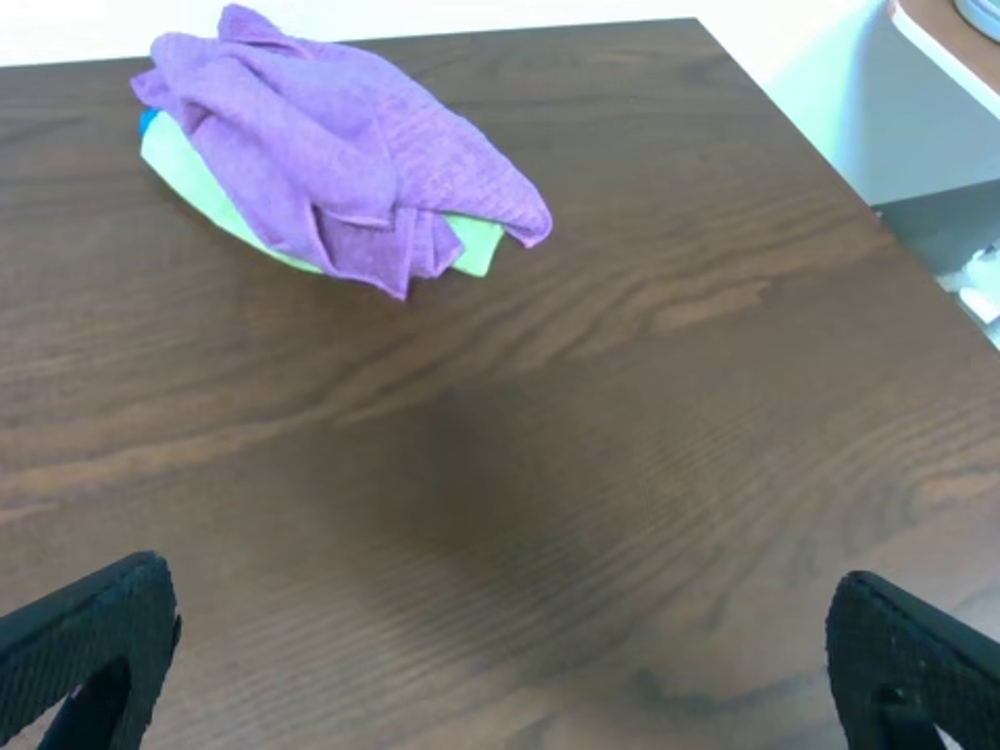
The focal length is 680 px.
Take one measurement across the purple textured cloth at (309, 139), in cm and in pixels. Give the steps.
Actual size ≈ 23.6 cm
Opposite edges: (171, 34), (460, 253)
Size in pixels = √((460 - 171)² + (253 - 34)²) = 363 px
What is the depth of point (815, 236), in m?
0.557
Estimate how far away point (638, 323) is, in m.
0.465
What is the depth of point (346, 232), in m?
0.387
